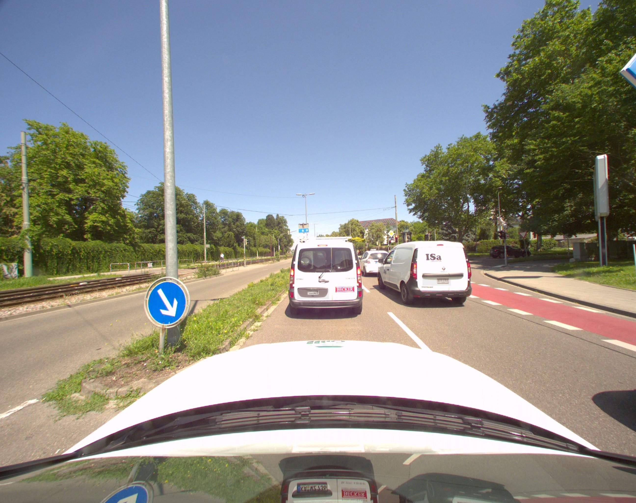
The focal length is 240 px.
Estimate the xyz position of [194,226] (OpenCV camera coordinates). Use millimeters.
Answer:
(-24755, -4440, 45908)

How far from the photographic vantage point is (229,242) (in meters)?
56.6

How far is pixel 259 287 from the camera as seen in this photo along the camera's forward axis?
8804 millimetres

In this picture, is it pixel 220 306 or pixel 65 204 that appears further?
pixel 65 204

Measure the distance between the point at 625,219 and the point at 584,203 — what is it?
3595 millimetres

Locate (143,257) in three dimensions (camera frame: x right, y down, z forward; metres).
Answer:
(-21.53, 0.85, 28.63)

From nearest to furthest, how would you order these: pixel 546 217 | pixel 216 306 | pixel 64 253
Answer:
pixel 216 306 → pixel 546 217 → pixel 64 253

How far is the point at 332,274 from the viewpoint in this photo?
17.6ft

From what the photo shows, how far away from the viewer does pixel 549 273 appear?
1234 centimetres

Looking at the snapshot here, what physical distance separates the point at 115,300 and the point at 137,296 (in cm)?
83

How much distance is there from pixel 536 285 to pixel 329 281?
8822 millimetres

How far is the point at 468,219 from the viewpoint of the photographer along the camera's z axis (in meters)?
37.5

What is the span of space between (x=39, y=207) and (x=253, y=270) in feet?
62.8

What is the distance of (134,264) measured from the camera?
22745mm

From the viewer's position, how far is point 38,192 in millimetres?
21817

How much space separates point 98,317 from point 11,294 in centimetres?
1087

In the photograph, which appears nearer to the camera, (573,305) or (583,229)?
(573,305)

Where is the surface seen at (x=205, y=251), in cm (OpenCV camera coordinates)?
(-2125, 18, 4315)

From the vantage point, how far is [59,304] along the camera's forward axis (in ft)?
26.5

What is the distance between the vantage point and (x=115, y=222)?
84.2 feet

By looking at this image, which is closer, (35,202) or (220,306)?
(220,306)

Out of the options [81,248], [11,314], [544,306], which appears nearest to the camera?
[544,306]

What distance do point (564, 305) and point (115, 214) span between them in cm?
3445
